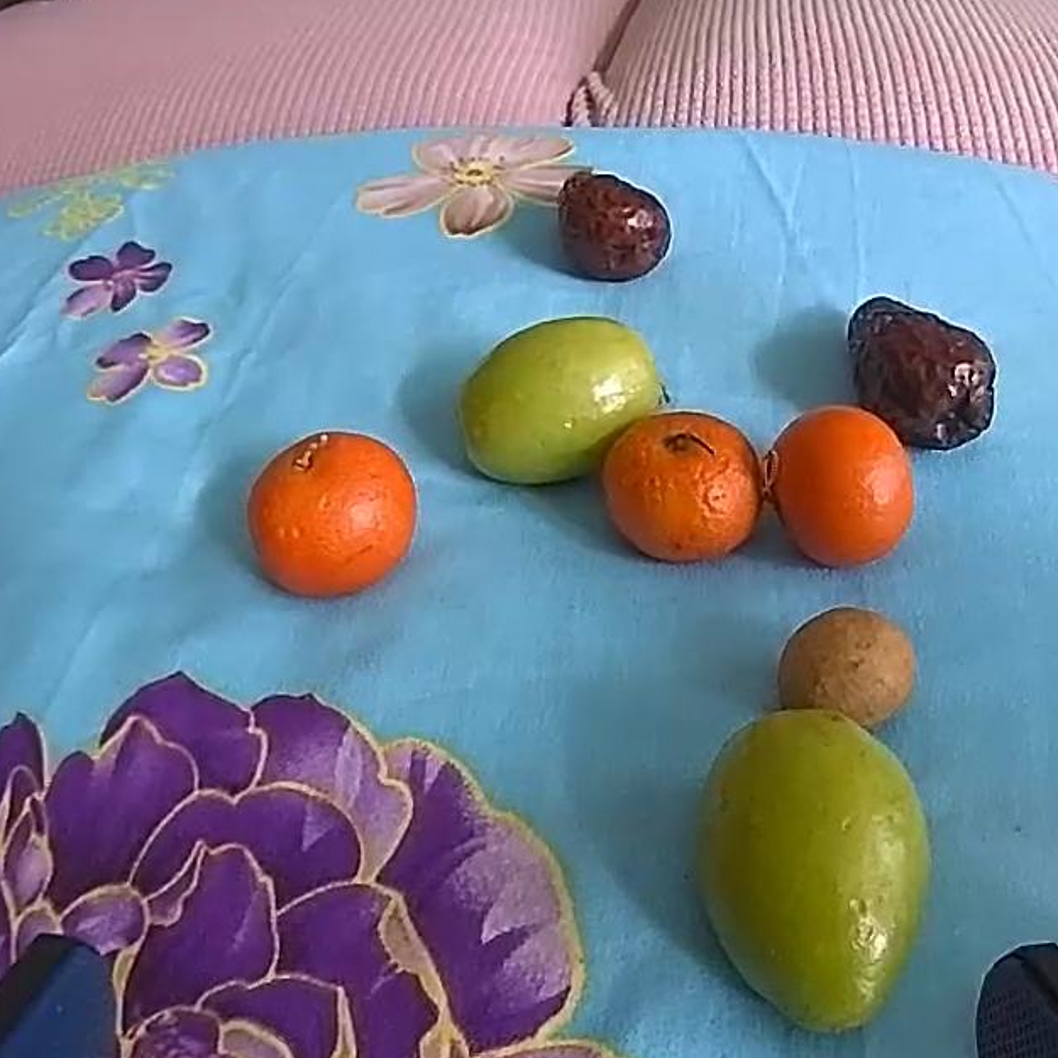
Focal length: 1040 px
<question>Which way should a virtual pan shift the view, right or left, so that the small tan round fruit located at x=854, y=664 drifts toward the edge?
a. right
b. left</question>
<answer>b. left</answer>
<question>Suppose the small tan round fruit located at x=854, y=664 was accidentally set down in the green apple-like fruit located at x=552, y=396's spot. To return it, should it go right or left in this view?
a. left
b. right</question>
<answer>b. right</answer>
